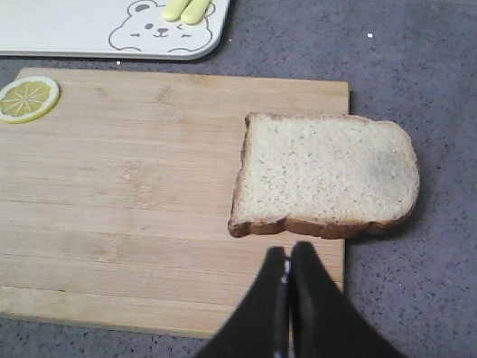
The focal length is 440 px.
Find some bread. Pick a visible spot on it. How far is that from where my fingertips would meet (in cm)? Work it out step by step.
Where the fingertips would meet: at (297, 278), depth: about 11.7 cm
Bread: at (325, 171), depth: about 34.3 cm
Ahead = object depth - fingertip depth = 34.3 - 11.7 = 22.6 cm
Right of the fingertips: about 2.7 cm
Down from the fingertips: about -2.1 cm
Total distance = sqrt(ahead^2 + right^2 + down^2) = sqrt(22.6^2 + 2.7^2 + (-2.1)^2) = 22.9 cm
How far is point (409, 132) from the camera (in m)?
0.404
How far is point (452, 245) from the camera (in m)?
0.336
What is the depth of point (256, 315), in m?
0.081
